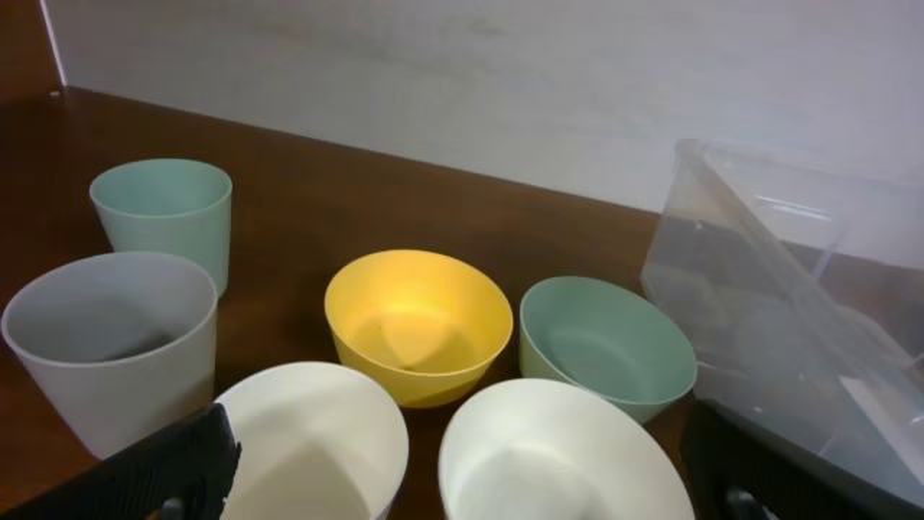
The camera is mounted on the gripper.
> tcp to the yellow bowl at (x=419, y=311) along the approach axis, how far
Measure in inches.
9.3 inches or so.
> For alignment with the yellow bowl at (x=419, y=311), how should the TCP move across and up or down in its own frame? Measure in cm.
Go 3.4 centimetres left and 12.0 centimetres down.
